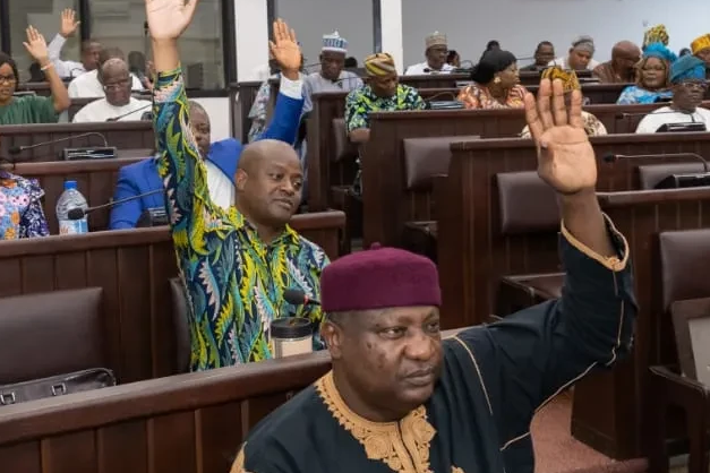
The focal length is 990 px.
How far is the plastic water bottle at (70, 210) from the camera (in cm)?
356.2
